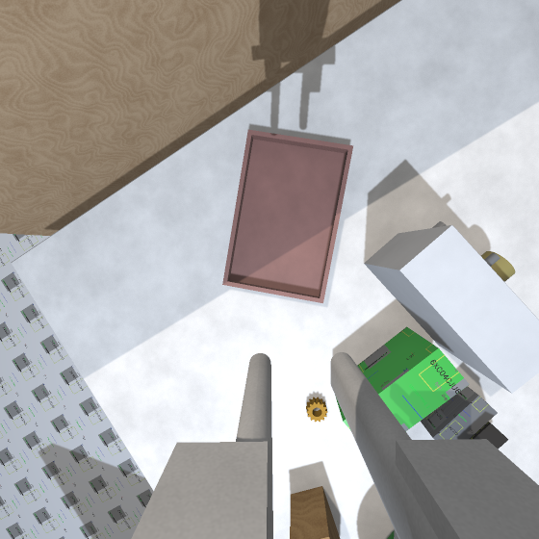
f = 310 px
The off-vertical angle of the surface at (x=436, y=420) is 0 deg.
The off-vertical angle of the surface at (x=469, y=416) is 90 deg.
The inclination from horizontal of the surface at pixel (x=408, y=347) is 90 deg.
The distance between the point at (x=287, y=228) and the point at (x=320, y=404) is 10.2 inches.
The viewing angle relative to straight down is 6 deg.
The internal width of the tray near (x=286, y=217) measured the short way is 5.2 inches.
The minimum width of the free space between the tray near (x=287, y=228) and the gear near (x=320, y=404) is 5.7 inches.
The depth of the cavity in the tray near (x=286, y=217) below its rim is 0.7 inches.
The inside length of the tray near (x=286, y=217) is 8.1 inches.
